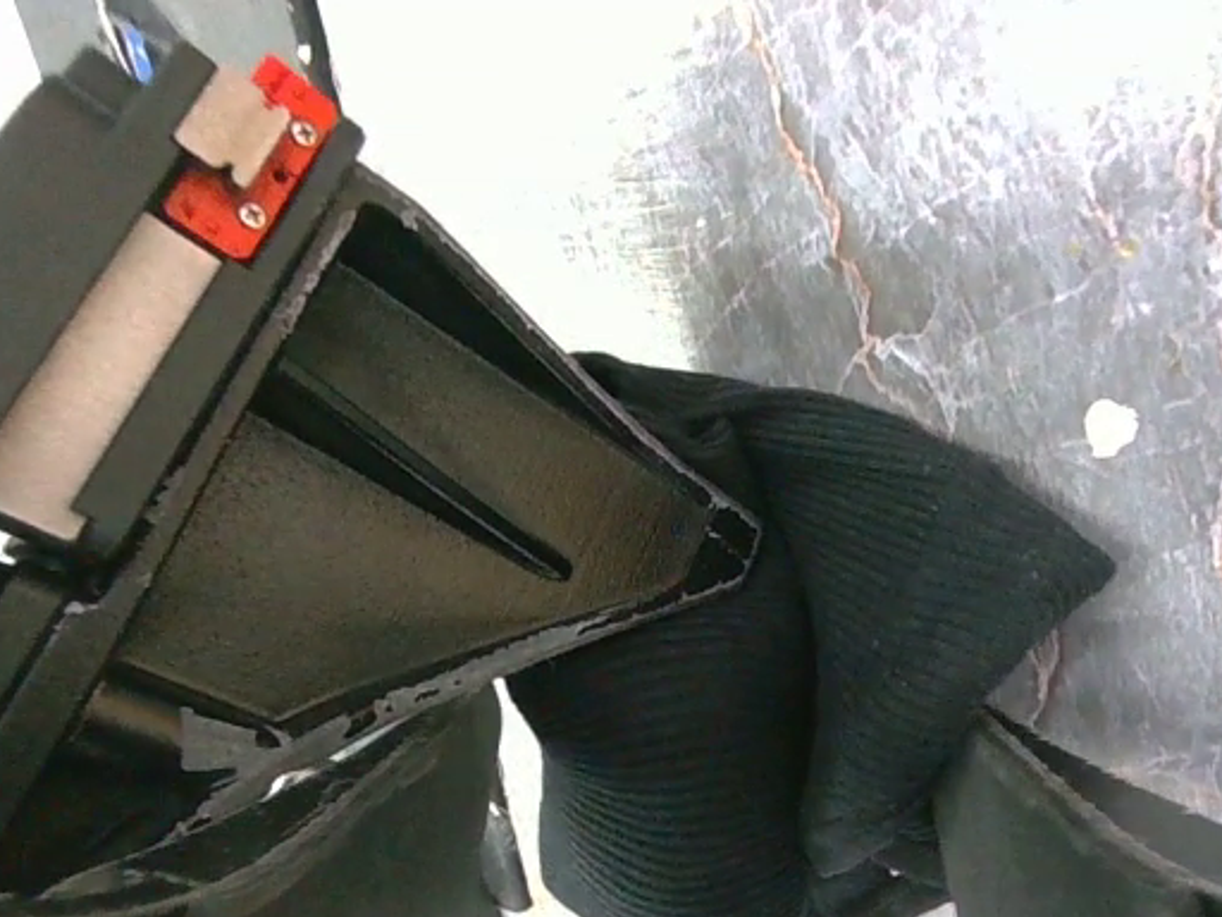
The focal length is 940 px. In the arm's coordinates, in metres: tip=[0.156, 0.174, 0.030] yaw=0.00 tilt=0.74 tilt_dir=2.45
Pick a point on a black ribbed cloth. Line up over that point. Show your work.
Black ribbed cloth: pixel (745, 751)
Where the gripper would land: (711, 706)
Error right in the image ≈ 0.009 m
Error up in the image ≈ -0.002 m
Image right, in the arm's axes = (cos(yaw), sin(yaw)) = (cos(0.00), sin(0.00)) = (1.000, 0.000)
Image up, in the arm's axes = (-sin(yaw), cos(yaw)) = (0.000, 1.000)
Move = error right × image right + error up × image up = 0.009 × (1.000, 0.000) + (-0.002) × (0.000, 1.000) = (0.009, -0.002) m
Goal = tip + move = (0.156, 0.174) + (0.009, -0.002) = (0.165, 0.172) m
Distance to move = √(0.009² + (-0.002)²) = 0.009 m
Lined up before the move (within 0.02 m)? 0.009 < 0.02, so yes
